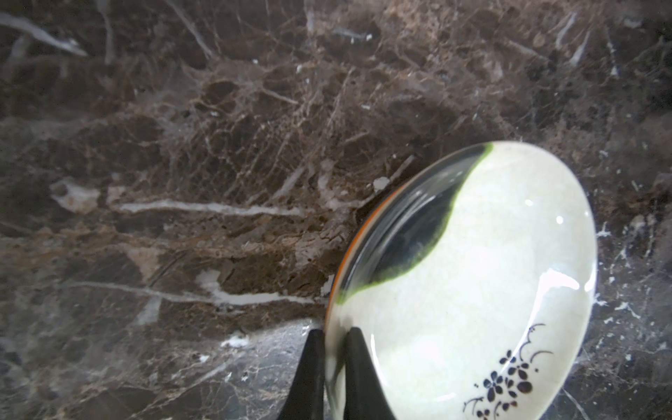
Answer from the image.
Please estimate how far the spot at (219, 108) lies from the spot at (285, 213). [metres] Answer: 0.055 m
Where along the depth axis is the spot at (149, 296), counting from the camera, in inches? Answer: 4.3 in
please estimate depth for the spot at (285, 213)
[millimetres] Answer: 120 mm
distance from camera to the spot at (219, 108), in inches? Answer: 4.3 in
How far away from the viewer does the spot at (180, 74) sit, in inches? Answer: 4.1 in
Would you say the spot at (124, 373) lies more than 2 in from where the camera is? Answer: Yes
